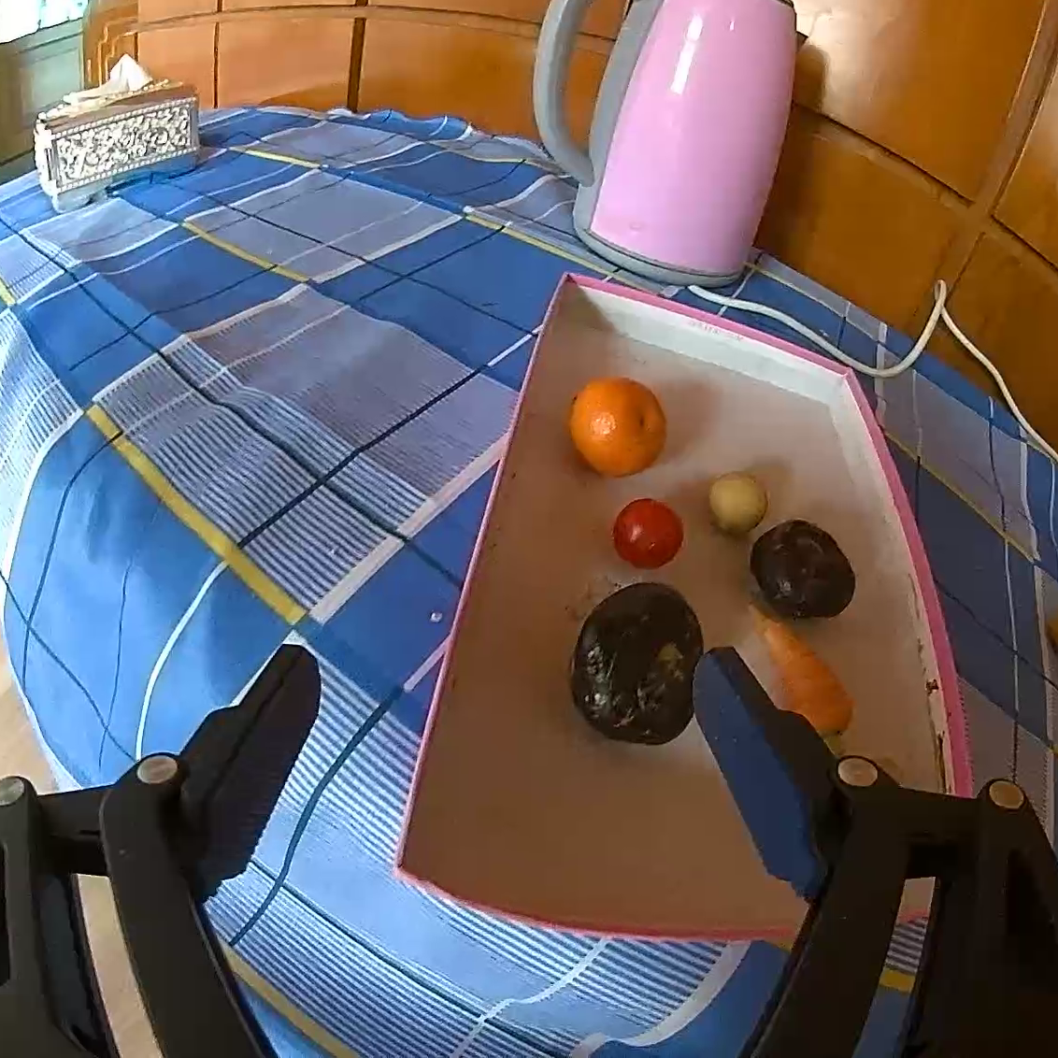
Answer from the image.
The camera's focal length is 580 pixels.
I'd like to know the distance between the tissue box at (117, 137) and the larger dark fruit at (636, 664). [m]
0.599 metres
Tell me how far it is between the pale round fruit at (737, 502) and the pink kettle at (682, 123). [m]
0.263 metres
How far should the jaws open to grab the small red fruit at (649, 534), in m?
0.026 metres
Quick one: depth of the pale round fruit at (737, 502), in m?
0.219 metres
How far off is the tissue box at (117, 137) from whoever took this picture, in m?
0.370 metres
